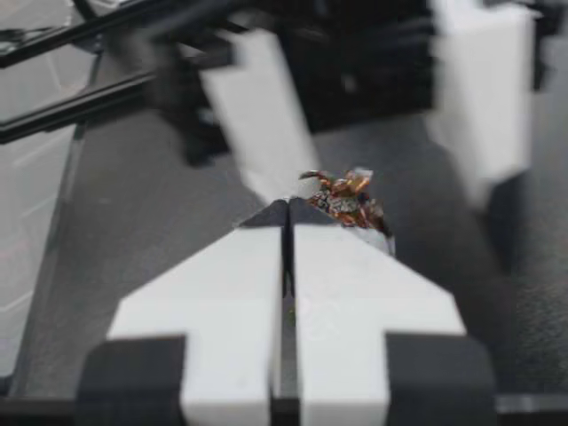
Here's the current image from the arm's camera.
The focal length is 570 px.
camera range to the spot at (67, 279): 0.491 m
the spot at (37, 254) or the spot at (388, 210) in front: the spot at (388, 210)
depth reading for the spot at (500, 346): 0.332 m
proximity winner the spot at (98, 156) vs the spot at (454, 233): the spot at (454, 233)
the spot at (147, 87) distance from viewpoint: 0.612 m
